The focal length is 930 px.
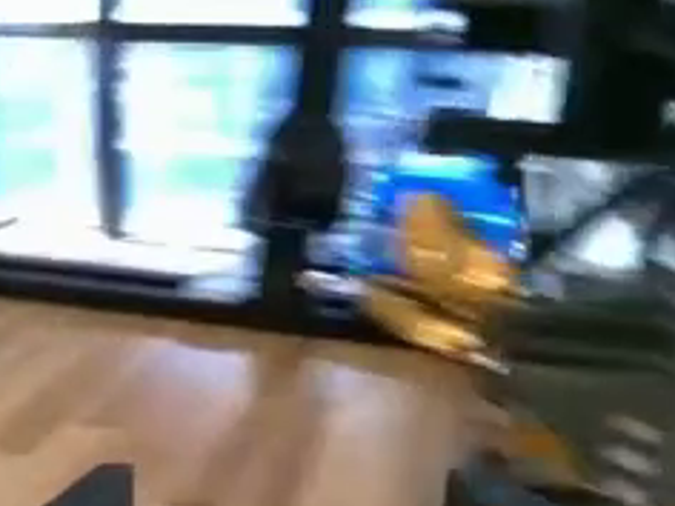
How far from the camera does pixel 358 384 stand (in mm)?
719

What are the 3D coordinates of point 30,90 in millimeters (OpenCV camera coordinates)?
(-1156, -611, 3423)

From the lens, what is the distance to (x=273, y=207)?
750 millimetres

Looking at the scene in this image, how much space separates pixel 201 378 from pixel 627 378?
40.2 centimetres

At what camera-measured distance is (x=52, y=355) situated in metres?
0.718

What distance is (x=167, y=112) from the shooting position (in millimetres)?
3462

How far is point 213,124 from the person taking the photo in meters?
3.476

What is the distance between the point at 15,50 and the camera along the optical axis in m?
3.373

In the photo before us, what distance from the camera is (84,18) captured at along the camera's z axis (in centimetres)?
333.0

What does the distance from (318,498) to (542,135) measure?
0.238 m

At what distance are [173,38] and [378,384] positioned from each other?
9.392 feet

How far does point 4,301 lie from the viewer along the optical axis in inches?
32.81

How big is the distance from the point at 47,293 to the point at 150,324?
112mm

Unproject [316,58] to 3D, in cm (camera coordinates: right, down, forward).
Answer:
(-2.0, -14.4, 72.0)

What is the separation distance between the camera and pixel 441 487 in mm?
572

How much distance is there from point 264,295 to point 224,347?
0.055 meters

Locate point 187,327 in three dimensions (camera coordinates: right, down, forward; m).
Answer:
(-0.135, 0.066, 0.815)

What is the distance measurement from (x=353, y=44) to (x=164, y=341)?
281 millimetres
